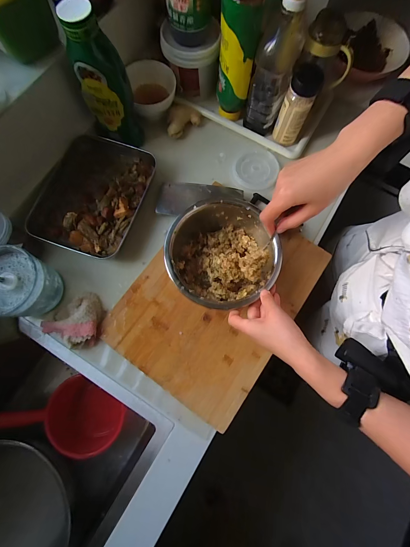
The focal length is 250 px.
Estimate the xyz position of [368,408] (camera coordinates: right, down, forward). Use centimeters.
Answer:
(18.0, 14.9, 27.6)

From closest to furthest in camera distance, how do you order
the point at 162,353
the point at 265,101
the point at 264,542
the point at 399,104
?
the point at 399,104 → the point at 162,353 → the point at 265,101 → the point at 264,542

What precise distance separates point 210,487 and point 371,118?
1.602m

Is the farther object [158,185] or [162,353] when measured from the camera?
[158,185]

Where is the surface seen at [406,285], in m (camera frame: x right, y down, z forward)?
(0.215, 0.013, 0.267)

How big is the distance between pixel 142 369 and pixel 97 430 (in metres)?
0.316

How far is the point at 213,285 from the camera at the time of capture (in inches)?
17.13

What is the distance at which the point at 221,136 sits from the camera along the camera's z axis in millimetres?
612

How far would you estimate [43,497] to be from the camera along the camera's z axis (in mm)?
561

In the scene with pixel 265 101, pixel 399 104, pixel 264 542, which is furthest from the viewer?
pixel 264 542

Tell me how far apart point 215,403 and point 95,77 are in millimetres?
602

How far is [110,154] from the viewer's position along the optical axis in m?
0.562

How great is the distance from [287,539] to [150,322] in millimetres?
1375

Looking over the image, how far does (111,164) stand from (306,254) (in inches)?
18.26

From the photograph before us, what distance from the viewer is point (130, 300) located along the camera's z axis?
1.595 ft

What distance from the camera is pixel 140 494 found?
0.429m

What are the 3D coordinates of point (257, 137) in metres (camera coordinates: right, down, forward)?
(0.126, -0.325, 0.598)

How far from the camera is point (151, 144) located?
2.006 feet

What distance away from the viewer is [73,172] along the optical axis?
21.36 inches

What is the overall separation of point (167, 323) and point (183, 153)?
404mm

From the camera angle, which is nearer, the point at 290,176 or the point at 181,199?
the point at 290,176

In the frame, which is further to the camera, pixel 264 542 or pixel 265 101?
pixel 264 542

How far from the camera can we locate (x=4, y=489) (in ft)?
1.744
